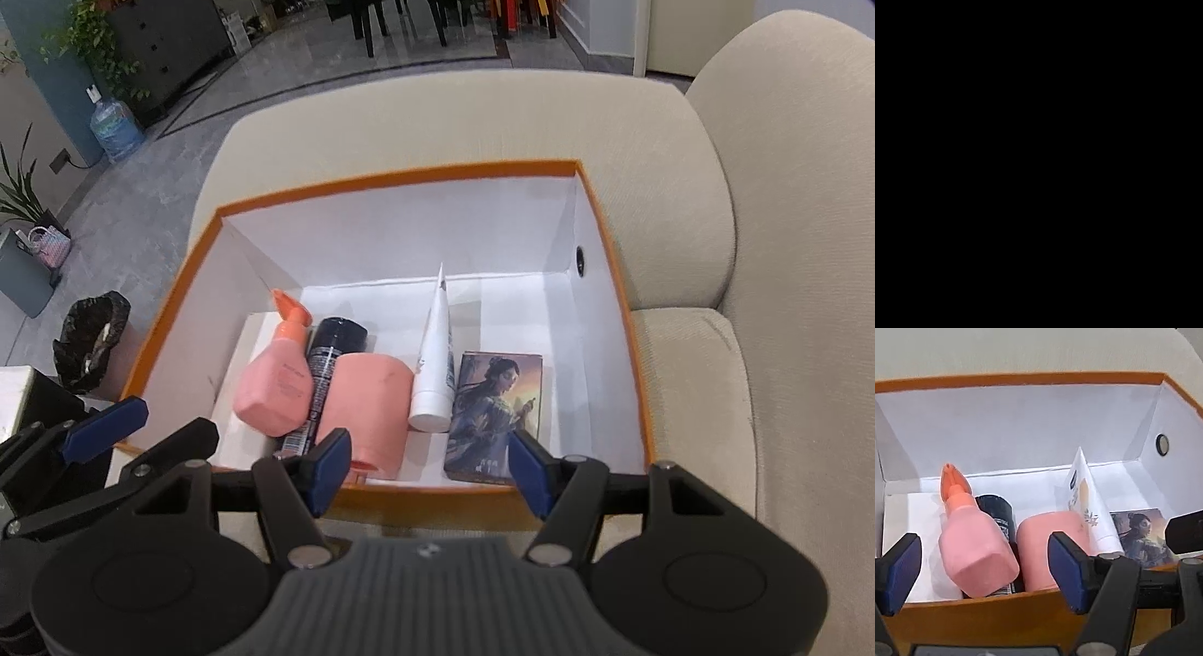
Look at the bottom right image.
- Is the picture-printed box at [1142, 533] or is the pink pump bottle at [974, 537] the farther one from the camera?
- The picture-printed box.
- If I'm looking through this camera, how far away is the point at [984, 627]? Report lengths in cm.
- 18.0cm.
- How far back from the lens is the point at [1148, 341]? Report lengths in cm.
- 52.3cm.
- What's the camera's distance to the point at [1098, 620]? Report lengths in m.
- 0.075m.
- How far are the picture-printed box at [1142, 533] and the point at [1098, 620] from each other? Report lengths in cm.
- 26.5cm.
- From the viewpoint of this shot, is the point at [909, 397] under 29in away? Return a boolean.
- True
